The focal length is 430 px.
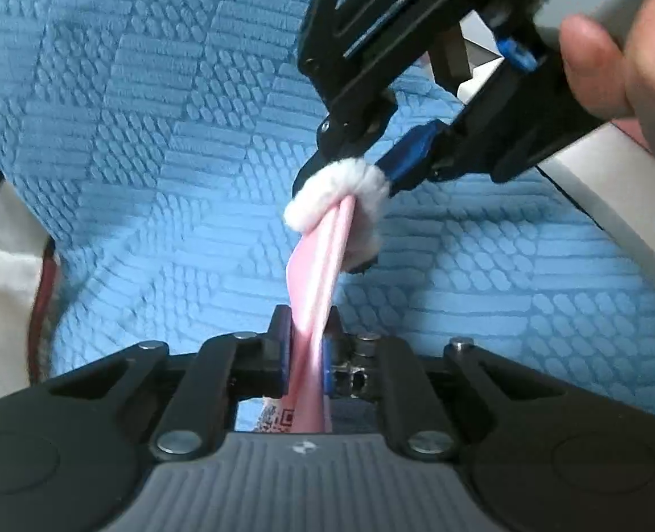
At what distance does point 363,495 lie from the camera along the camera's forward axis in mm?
52

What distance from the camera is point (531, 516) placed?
4.5cm

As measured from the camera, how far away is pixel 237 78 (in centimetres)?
27.1

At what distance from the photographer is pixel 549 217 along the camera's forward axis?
207 millimetres

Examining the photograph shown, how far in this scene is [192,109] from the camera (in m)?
0.280

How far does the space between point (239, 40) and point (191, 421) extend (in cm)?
26.0

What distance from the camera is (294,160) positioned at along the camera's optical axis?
1.017 feet

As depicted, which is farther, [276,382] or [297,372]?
[297,372]

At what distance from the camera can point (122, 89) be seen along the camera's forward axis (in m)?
0.256

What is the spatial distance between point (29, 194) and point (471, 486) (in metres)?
0.351

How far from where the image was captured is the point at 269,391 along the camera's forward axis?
4.03 inches

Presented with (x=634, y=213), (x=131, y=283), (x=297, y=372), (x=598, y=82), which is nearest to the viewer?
(x=598, y=82)

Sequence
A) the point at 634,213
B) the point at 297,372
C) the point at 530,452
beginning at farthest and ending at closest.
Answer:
the point at 634,213 → the point at 297,372 → the point at 530,452

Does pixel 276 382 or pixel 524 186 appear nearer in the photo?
pixel 276 382

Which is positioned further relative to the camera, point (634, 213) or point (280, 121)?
point (280, 121)

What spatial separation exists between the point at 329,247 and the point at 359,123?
0.045 m

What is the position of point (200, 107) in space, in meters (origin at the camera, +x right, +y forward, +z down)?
(-0.091, 0.282, -0.113)

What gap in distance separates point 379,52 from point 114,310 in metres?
0.253

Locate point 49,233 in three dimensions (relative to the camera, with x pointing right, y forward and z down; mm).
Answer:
(-235, 307, -22)

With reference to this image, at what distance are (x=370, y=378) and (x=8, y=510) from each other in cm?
8.2

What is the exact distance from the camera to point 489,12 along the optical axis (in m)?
0.100

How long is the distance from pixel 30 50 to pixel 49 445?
0.921ft

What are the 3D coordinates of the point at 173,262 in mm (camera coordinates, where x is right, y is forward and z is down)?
(-111, 294, -1)
